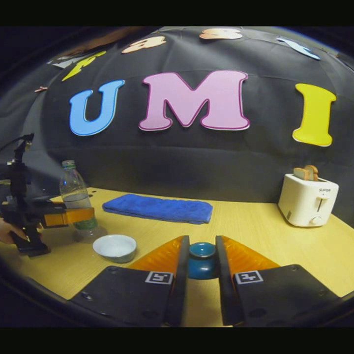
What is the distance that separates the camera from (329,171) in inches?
16.05

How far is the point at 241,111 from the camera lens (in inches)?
18.67

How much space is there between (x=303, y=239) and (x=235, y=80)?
25.09 inches

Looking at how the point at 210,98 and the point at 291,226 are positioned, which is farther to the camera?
the point at 210,98

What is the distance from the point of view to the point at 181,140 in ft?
1.860

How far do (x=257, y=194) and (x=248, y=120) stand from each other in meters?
0.322

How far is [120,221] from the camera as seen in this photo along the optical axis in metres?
0.453

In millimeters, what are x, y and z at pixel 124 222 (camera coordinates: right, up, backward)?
(-168, -158, -449)

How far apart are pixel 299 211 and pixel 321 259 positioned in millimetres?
171

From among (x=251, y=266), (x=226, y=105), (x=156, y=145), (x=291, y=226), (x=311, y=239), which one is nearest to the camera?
(x=251, y=266)

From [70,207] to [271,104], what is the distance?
69.7cm

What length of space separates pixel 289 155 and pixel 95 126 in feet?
2.727

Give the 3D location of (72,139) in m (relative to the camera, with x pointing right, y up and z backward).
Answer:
(-0.584, 0.232, -0.702)

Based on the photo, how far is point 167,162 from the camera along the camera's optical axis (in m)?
0.609

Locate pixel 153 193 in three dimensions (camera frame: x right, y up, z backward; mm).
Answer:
(-100, -80, -675)

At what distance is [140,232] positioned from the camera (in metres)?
0.395

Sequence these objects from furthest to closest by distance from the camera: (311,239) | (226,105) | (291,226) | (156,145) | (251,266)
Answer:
1. (156,145)
2. (226,105)
3. (291,226)
4. (311,239)
5. (251,266)

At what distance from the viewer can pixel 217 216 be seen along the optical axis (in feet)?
1.557

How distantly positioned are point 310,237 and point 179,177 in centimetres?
51.2

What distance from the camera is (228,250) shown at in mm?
104

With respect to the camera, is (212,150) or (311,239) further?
(212,150)

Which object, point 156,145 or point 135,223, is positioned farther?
point 156,145

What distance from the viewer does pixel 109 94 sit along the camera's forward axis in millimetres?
596
